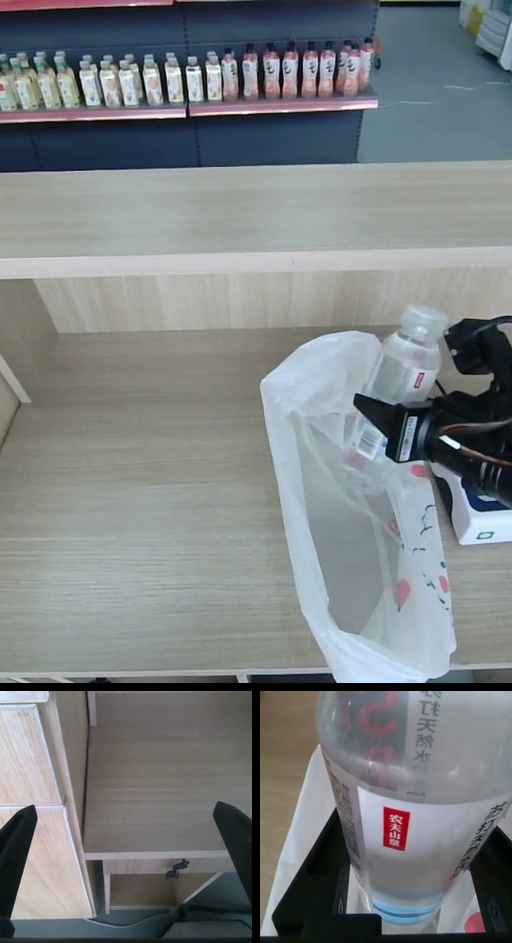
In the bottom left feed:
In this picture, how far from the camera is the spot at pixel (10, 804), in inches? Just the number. 10.0
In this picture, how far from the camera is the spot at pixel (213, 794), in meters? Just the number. 0.447
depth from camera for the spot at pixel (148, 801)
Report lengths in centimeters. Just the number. 42.4
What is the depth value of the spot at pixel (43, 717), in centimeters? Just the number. 18.0
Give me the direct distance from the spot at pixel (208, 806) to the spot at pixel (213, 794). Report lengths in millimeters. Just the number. 32
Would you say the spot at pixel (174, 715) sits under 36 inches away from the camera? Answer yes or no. yes
